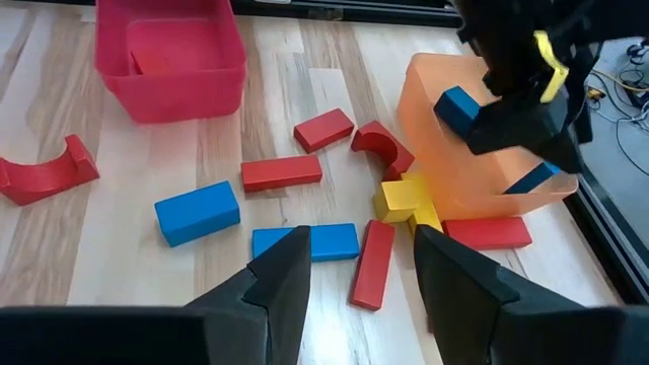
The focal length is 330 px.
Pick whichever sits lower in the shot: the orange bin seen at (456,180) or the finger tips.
the finger tips
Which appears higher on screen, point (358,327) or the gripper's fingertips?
the gripper's fingertips
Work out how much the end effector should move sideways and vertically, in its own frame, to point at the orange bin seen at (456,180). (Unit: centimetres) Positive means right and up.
(+10.3, -4.4)
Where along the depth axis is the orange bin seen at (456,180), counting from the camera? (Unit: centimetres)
29.2
